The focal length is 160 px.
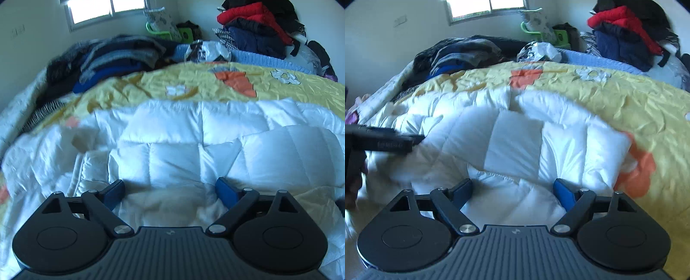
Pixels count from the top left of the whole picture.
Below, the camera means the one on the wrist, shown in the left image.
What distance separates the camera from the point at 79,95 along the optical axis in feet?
1.519

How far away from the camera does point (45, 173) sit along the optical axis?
148 mm

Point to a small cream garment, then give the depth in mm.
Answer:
(79, 141), 189 mm

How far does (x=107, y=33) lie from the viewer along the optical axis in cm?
145.4

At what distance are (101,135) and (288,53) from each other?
159.2 centimetres

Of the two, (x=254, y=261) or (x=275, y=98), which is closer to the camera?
(x=254, y=261)

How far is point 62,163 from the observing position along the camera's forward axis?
0.161 m

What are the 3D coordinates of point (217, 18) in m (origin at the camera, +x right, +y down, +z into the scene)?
(0.475, -1.253, 1.212)

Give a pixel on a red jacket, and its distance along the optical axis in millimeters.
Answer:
(252, 16), 864 millimeters

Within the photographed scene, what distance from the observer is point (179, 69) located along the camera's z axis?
42.5 cm

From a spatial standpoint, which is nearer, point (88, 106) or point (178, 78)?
point (88, 106)

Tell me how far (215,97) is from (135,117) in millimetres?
163

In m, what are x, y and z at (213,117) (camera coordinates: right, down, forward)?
(0.050, -0.029, 0.178)

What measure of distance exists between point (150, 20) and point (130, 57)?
1581 millimetres

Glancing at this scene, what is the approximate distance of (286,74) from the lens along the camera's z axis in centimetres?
35.6

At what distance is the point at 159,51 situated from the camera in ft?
1.565

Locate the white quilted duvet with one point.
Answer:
[177, 137]

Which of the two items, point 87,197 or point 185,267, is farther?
point 87,197

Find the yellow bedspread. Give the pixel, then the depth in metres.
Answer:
[215, 84], 0.329 metres

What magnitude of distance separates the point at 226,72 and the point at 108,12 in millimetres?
1868

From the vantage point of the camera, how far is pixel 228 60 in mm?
516
